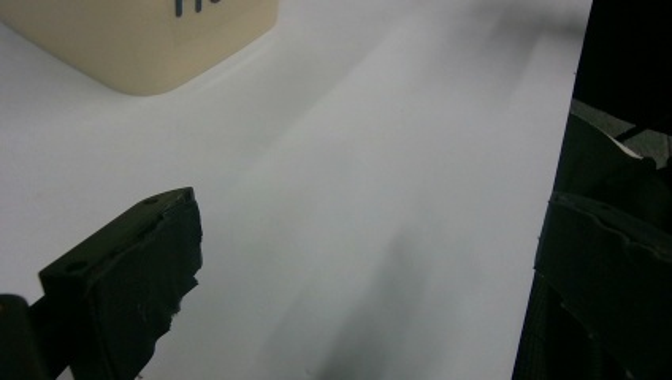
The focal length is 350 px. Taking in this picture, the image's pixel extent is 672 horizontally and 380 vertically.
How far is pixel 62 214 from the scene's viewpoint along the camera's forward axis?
150 millimetres

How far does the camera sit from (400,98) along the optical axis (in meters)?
0.24

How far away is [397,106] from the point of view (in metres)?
0.23

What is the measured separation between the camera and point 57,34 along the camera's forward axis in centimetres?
17.7

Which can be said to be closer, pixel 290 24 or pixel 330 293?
pixel 330 293

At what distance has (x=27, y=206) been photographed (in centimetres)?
14.9

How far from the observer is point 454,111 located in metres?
0.24

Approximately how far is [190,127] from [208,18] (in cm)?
6.4

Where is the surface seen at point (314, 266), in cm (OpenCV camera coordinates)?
(-1.0, 3.5, 15.7)

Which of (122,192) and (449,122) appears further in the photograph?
(449,122)

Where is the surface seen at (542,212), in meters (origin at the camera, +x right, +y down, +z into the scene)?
(0.122, 0.013, 0.202)

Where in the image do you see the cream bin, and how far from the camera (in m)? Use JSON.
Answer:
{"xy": [141, 45], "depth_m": 0.172}

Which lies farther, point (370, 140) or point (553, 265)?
point (370, 140)

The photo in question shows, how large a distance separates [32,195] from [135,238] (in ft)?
0.42

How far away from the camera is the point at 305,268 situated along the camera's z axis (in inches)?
6.14

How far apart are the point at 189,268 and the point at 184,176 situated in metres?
0.10

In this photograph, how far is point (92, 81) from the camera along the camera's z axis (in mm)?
197

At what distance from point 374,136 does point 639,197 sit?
18.1cm
